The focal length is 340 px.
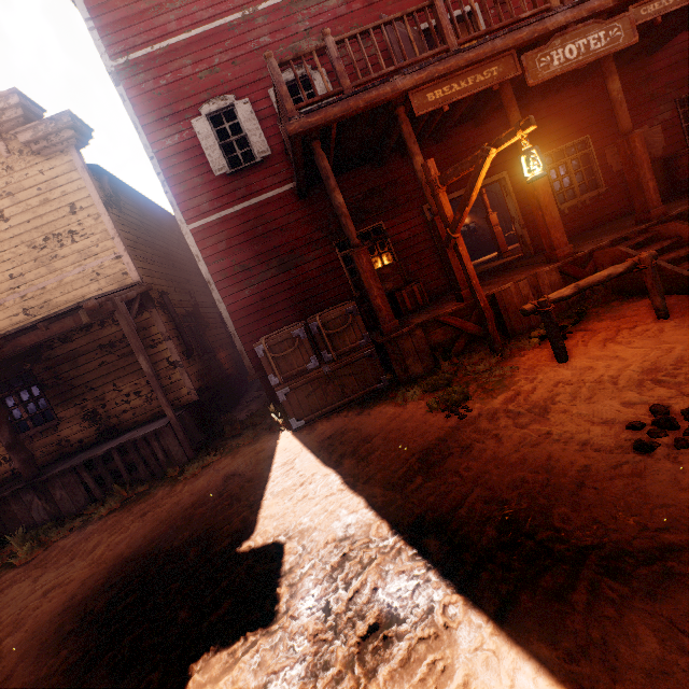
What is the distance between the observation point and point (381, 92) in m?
5.53

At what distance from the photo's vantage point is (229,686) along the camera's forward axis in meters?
2.17

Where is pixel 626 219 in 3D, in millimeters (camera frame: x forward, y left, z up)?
(8438, -6895, 3072)

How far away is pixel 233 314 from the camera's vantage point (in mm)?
8875

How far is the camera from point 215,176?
846cm

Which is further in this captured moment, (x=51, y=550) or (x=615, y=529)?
(x=51, y=550)

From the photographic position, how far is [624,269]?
462cm

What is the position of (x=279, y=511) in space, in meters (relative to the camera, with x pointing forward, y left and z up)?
(3.95, 0.75, -1.92)

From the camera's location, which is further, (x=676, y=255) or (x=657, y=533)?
(x=676, y=255)

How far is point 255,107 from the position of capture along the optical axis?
8.41 m

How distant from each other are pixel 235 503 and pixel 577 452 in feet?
13.2

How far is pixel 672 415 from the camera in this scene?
9.44 ft

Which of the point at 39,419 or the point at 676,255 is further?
the point at 39,419

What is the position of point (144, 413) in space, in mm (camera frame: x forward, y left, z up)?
(8828, 5118, -1779)

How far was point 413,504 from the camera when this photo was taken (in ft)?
10.2

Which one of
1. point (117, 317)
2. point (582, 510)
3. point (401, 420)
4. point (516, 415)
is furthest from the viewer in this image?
point (117, 317)

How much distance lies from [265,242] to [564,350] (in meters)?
6.99

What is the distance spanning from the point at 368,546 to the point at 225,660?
4.04 ft

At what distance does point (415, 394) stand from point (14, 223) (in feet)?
32.7

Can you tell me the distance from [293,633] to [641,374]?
406 cm

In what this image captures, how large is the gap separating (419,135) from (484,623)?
9264 mm

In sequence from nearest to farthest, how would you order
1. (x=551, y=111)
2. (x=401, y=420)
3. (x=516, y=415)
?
1. (x=516, y=415)
2. (x=401, y=420)
3. (x=551, y=111)

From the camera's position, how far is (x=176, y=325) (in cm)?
915
